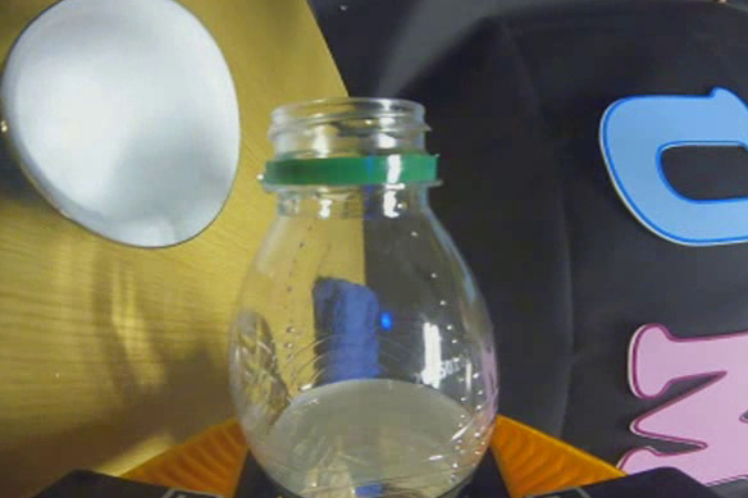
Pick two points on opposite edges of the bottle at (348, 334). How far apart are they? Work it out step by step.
Physical span ≈ 6.0 cm
Edge pixels: (232, 334), (492, 334)
Span in pixels = 492 - 232 = 260 px
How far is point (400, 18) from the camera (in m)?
0.51
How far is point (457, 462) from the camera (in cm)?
9.3
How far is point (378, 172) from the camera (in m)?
0.08
